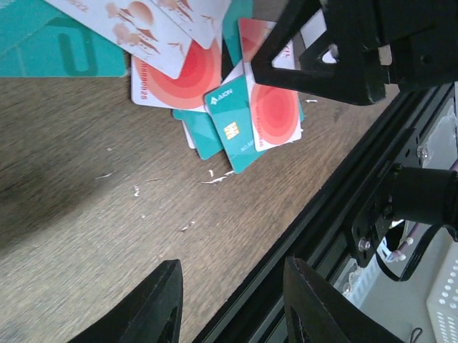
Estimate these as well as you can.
**what sideways move puts the gripper in line with the card at x=274, y=106 (centimeters)? A rough figure will do.**
3 cm right

**Based on the wrist camera, what up or down move of the end effector aligns it with the card at x=274, y=106 (centimeters)? A rough figure will do.**
3 cm up

**What is the projected distance from the fingertips to the card at x=274, y=106 along the approach direction (centimeters)? A rough figure will do.**
Approximately 13 cm

